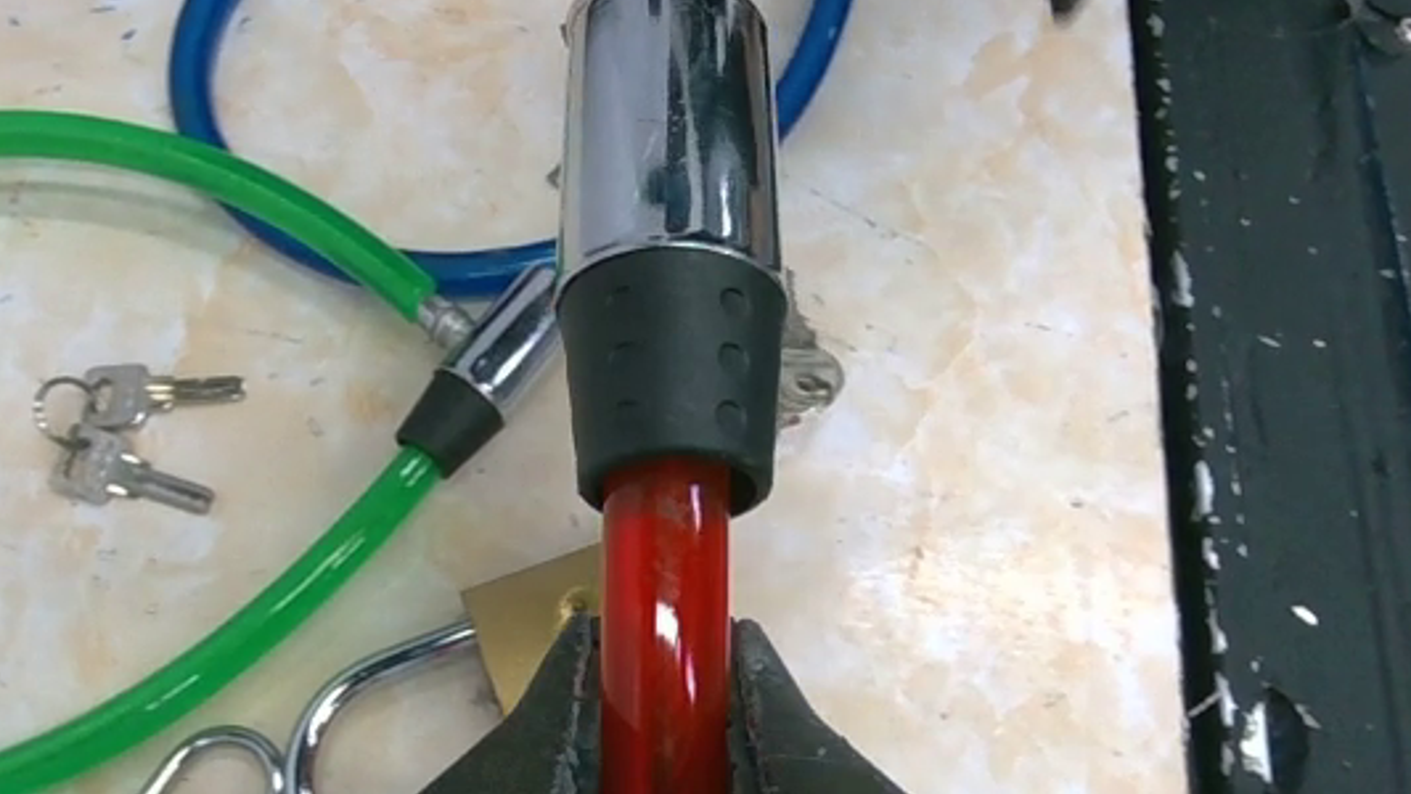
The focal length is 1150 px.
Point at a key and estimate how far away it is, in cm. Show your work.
Position in the image: (101, 475)
Opposite edges: (66, 456), (210, 504)
Size in pixels = sqrt((210 - 66)^2 + (504 - 456)^2) = 152 px
Actual size: about 3.9 cm
Distance from the camera = focal length * actual size / size in pixels = 1150 * 3.9 / 152 = 29.5 cm
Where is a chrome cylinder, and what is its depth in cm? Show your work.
Position in the image: (671, 99)
Opposite edges: (566, 127), (773, 121)
Size in pixels = sqrt((773 - 566)^2 + (127 - 121)^2) = 207 px
Actual size: about 2.2 cm
Distance from the camera = focal length * actual size / size in pixels = 1150 * 2.2 / 207 = 12.2 cm
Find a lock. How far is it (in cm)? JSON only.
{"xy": [250, 742], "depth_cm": 25.9}
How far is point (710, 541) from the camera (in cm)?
11.1
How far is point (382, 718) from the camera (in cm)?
26.5
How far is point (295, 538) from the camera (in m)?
0.282
